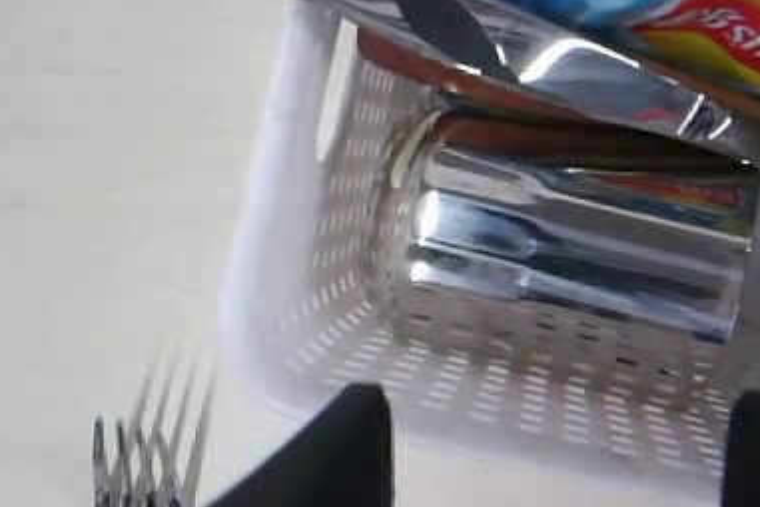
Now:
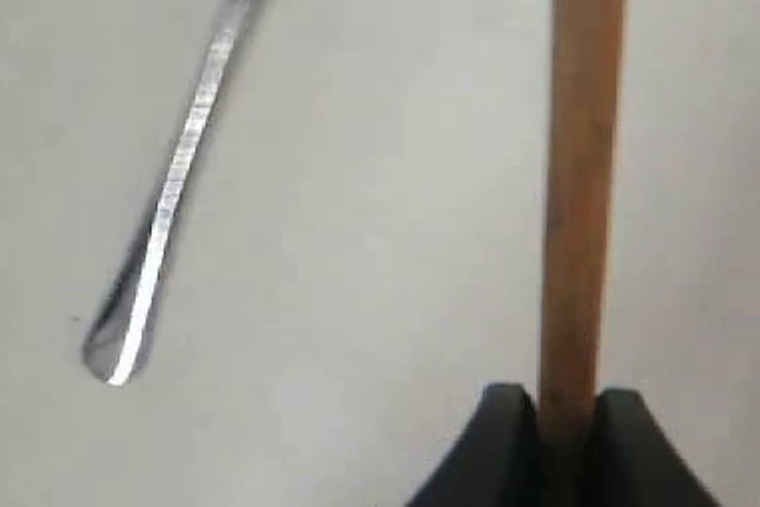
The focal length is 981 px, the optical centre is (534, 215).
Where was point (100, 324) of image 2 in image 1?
out of view
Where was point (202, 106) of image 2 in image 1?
out of view
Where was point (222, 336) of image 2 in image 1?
out of view
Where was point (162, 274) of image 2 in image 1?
out of view
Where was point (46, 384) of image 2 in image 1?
out of view
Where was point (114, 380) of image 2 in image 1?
out of view
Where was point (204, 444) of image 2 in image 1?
out of view
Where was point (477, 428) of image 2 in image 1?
on the gripper
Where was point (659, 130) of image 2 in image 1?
out of view
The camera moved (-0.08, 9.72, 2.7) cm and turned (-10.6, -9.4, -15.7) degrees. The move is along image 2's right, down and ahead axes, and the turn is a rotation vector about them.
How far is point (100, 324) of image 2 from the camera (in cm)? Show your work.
Same point in image 1: out of view, so can't triangulate
Estimated depth: about 31.3 cm
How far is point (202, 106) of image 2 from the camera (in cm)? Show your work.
Same point in image 1: out of view, so can't triangulate
Estimated depth: about 29.3 cm
